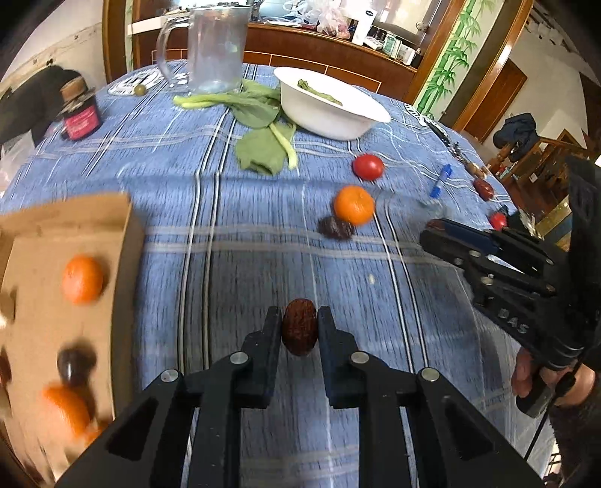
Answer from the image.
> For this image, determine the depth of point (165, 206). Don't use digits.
sixteen centimetres
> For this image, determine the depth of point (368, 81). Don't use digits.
sixty-three centimetres
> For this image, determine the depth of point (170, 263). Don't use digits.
fourteen centimetres
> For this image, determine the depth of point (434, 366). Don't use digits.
fourteen centimetres
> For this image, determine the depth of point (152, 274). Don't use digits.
thirteen centimetres
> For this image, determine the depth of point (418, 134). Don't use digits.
thirty-five centimetres
